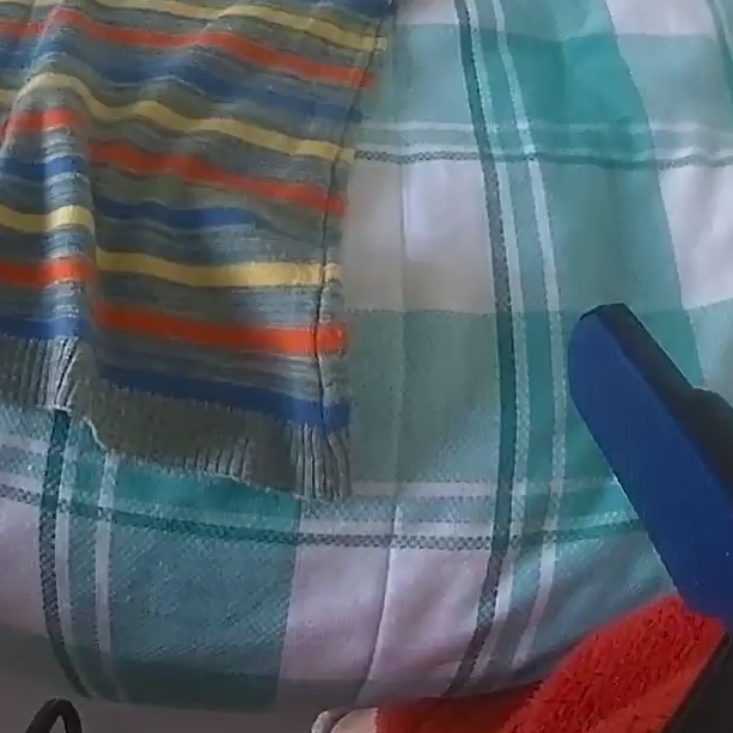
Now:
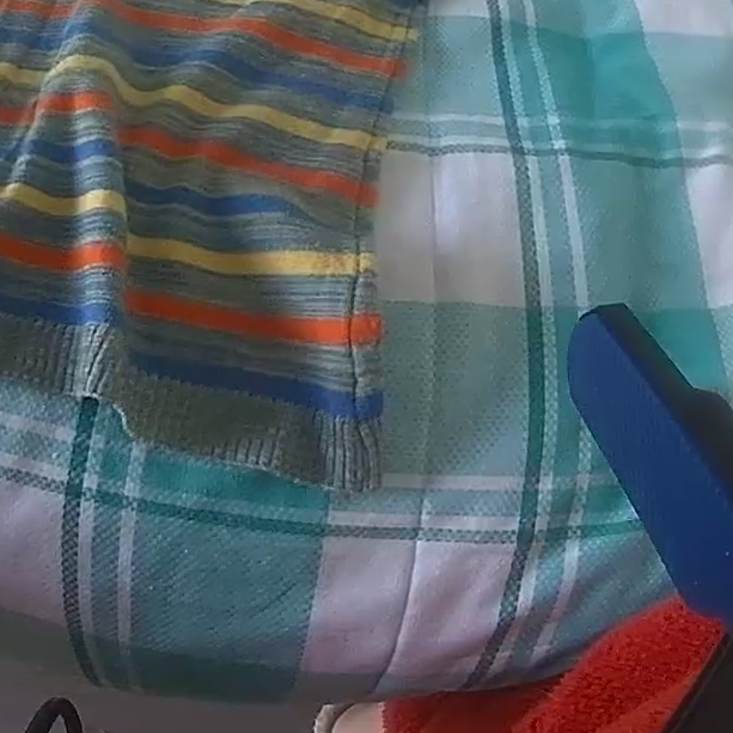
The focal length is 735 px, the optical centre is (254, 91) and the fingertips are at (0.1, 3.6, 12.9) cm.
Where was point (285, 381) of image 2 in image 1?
[253, 391]
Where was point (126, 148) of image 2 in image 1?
[95, 164]
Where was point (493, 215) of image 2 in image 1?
[462, 222]
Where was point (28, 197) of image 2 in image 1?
out of view
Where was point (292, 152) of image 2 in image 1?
[260, 164]
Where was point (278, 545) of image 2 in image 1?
[252, 555]
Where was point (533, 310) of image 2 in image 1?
[504, 316]
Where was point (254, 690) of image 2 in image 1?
[237, 698]
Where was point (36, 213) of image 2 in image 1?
[7, 230]
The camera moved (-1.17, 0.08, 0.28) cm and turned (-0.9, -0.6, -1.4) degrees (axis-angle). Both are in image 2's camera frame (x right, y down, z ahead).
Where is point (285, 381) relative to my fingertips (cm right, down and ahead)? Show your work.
Same point in image 1: (253, 391)
Lens distortion: too large to triangulate
Depth: about 26.2 cm
Right of the camera: about 1.2 cm
Down from the camera: about 10.9 cm
Offset = (right, down, depth) - fingertips = (1.2, 10.9, 26.2) - (0.1, 3.6, 12.9) = (1.1, 7.3, 13.3) cm
If I closed now, would that point be between the fingertips? no
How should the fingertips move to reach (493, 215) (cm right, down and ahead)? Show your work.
Same point in image 1: (462, 222)
Lens distortion: too large to triangulate
Depth: about 31.1 cm
Right of the camera: about 10.6 cm
Down from the camera: about 5.5 cm
Offset = (right, down, depth) - fingertips = (10.6, 5.5, 31.1) - (0.1, 3.6, 12.9) = (10.5, 1.9, 18.2) cm
If I closed now, would that point be between the fingertips? no
